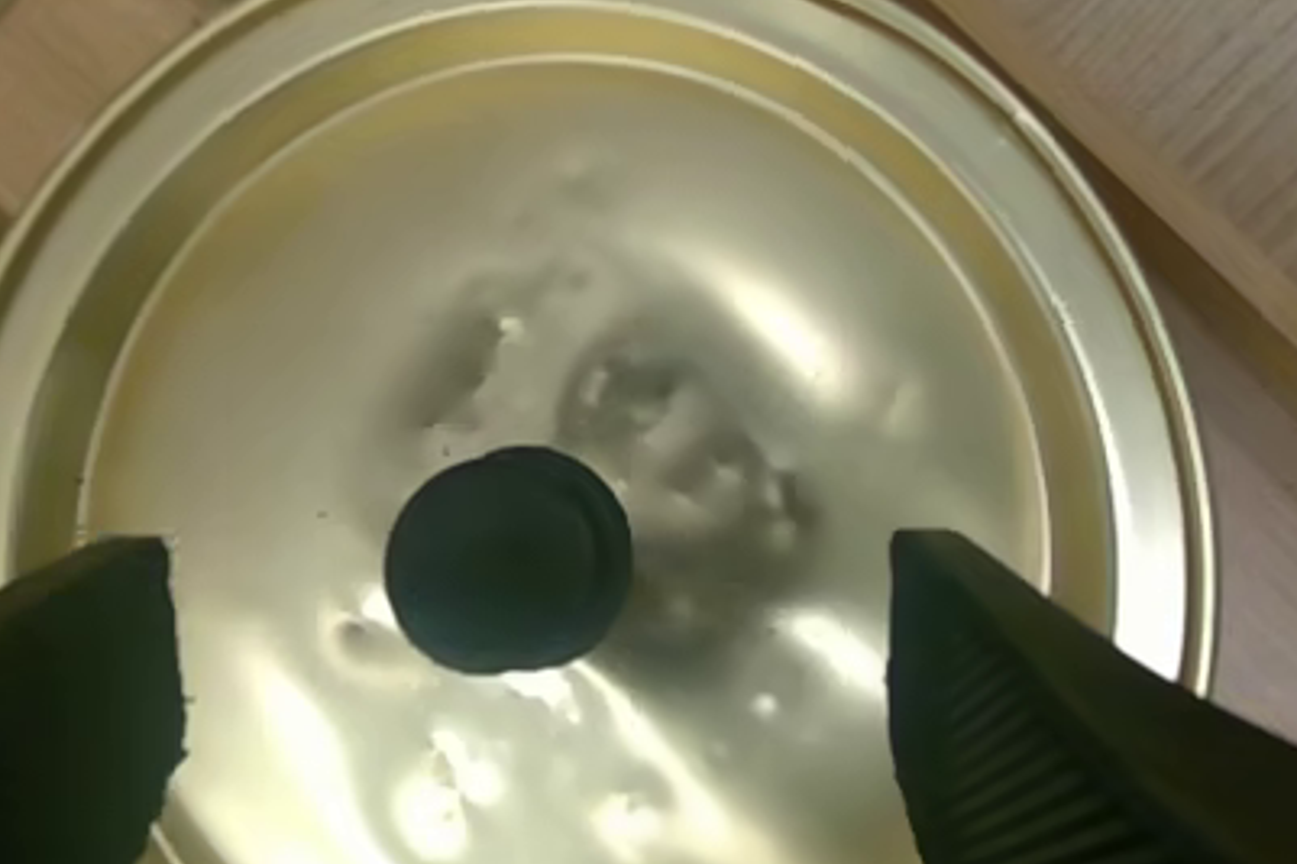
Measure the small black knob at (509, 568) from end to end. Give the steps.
Actual size ≈ 2.4 cm
Edges: (509, 448), (509, 668)
Apparent size = 668 − 448 = 220 px
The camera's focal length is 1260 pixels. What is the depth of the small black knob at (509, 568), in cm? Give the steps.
Distance from the camera = focal length × actual size ÷ apparent size = 1260 × 2.4 ÷ 220 = 13.7 cm
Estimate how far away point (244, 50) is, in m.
0.177
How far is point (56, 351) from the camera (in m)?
0.176
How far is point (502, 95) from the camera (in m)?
0.180
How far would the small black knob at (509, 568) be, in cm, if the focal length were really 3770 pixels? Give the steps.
Distance from the camera = focal length × actual size ÷ apparent size = 3770 × 2.4 ÷ 220 = 41.1 cm
